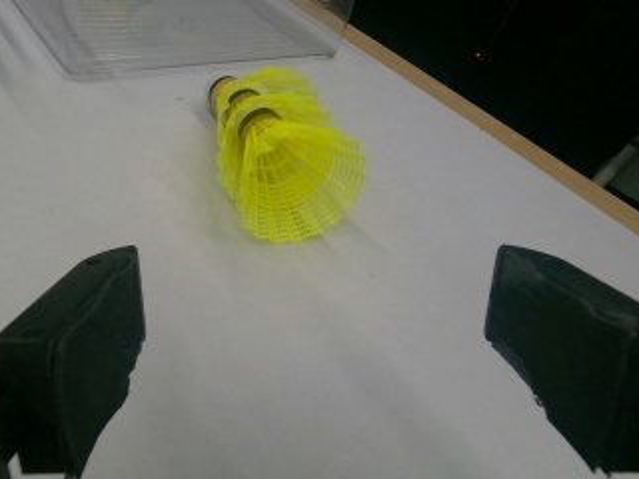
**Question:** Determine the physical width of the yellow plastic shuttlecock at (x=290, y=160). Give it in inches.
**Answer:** about 3 in

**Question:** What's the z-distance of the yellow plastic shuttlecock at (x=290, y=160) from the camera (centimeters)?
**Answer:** about 23 cm

